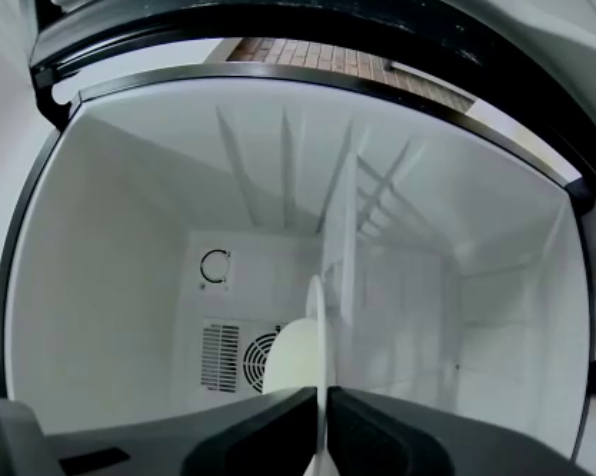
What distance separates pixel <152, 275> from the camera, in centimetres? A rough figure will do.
Approximately 22 cm.

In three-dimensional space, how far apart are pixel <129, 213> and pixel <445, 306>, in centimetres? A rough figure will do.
Approximately 40 cm.

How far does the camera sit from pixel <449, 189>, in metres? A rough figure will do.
0.16 m.

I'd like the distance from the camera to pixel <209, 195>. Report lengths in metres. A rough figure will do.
It's about 0.21 m away.

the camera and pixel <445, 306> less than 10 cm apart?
no

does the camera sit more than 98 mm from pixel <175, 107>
yes

